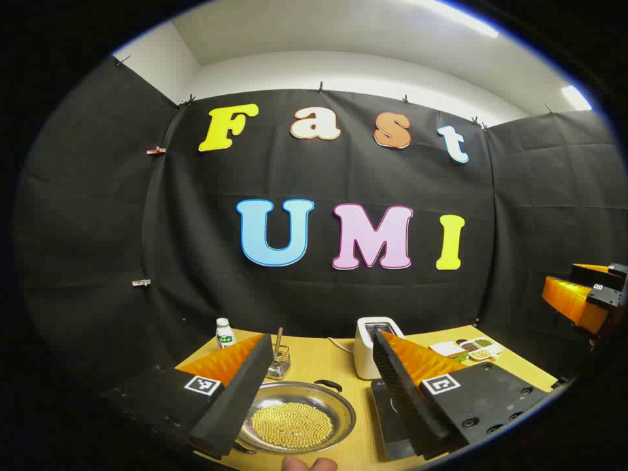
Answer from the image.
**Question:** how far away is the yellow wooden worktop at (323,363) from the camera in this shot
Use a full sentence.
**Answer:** The estimated depth of the yellow wooden worktop at (323,363) from the camera is 598 millimeters.

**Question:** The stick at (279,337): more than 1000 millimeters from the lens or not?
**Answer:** No

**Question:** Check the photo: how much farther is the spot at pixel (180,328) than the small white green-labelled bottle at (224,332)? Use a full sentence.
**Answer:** The extra depth of the spot at pixel (180,328) over the small white green-labelled bottle at (224,332) is 291 millimeters.

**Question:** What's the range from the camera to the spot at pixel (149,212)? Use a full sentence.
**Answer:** The distance from the camera to the spot at pixel (149,212) is 861 millimeters.

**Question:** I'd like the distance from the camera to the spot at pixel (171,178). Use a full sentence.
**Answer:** Seen from the camera, the spot at pixel (171,178) lies at a depth of 899 millimeters.

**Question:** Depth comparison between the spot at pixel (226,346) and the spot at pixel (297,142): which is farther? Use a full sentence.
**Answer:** From the camera's viewpoint, the farther of the spot at pixel (226,346) and the spot at pixel (297,142) is the spot at pixel (297,142).

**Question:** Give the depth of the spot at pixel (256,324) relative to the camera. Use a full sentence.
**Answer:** The scene depth at the spot at pixel (256,324) is 908 millimeters.

